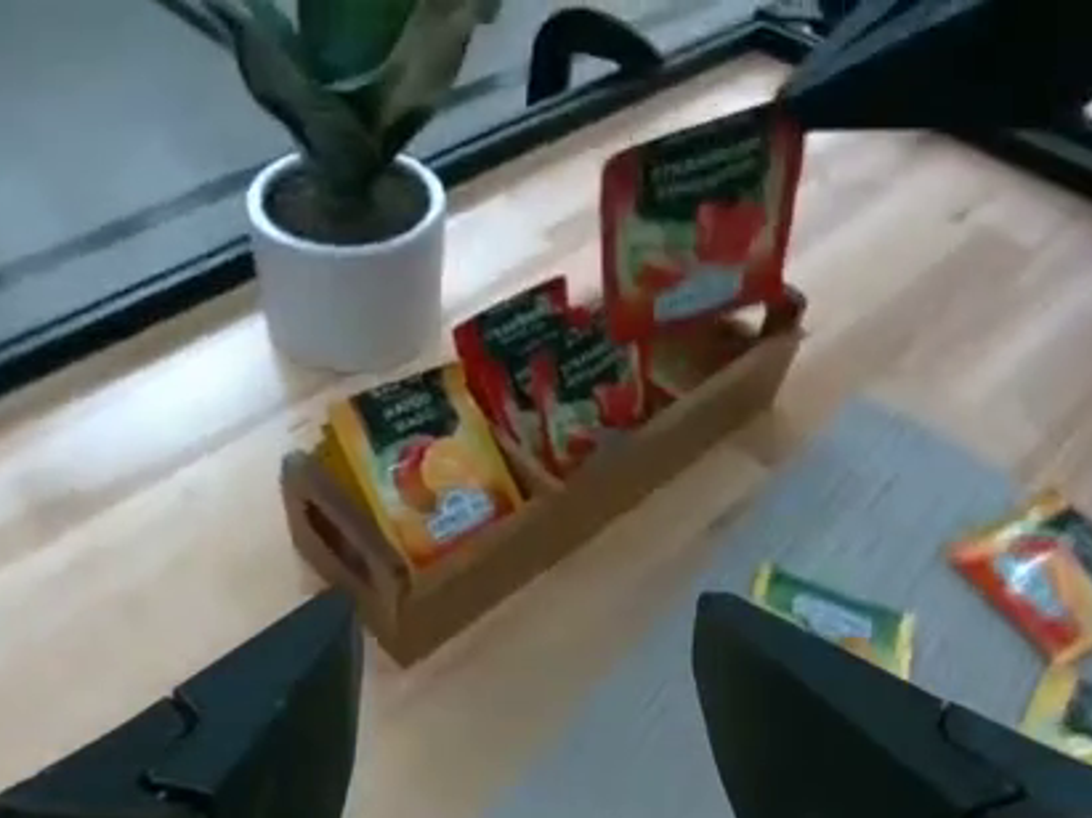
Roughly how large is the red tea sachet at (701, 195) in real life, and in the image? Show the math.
Real size ≈ 6.0 cm
Edges: (701, 123), (701, 317)
Size in pixels = 317 - 123 = 194 px
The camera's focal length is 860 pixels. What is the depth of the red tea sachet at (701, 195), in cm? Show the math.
Depth = focal length · real size / size in pixels = 860 · 6.0 / 194 = 26.6 cm
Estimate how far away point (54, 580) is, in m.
0.35
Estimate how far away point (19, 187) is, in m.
2.07
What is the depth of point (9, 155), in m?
2.15
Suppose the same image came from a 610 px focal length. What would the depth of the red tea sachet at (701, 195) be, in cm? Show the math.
Depth = focal length · real size / size in pixels = 610 · 6.0 / 194 = 18.9 cm
